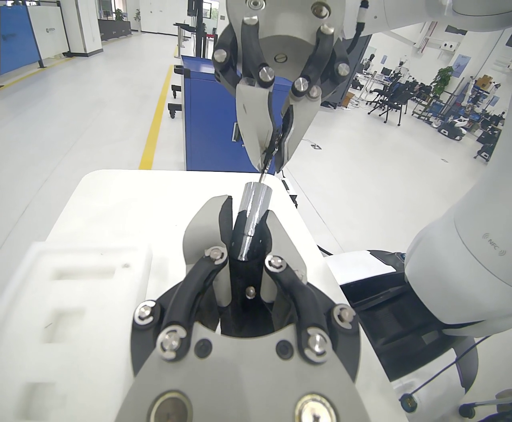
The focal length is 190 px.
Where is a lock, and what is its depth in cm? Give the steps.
Location: (249, 227)
Opposite edges: (241, 260), (260, 181)
Apparent size = sqrt((260 - 241)**2 + (260 - 181)**2) = 81 px
True size ~ 4.9 cm
Distance from the camera = focal length * true size / apparent size = 190 * 4.9 / 81 = 11.5 cm
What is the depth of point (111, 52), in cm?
499.5
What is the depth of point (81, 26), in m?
3.73
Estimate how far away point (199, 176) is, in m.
0.61
